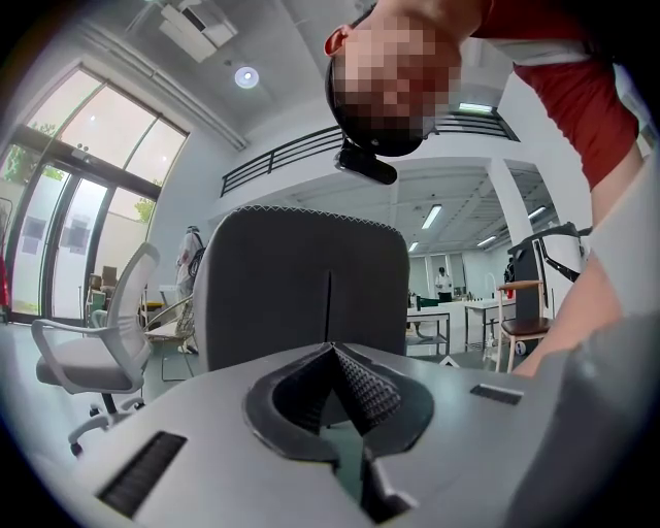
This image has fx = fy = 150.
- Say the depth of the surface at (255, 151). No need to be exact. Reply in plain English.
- The z-distance from the camera to the surface at (255, 151) is 331 centimetres.
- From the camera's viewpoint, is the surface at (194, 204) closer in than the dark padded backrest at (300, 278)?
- No
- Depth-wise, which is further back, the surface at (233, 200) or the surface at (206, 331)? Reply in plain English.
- Of the surface at (233, 200) and the surface at (206, 331), the one farther from the camera is the surface at (233, 200).
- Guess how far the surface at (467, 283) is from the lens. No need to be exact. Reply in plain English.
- From the viewpoint of this photo, the surface at (467, 283) is 526 centimetres away.
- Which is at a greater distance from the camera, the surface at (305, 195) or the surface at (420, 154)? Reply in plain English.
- Of the surface at (305, 195) and the surface at (420, 154), the more remote from the camera is the surface at (305, 195).
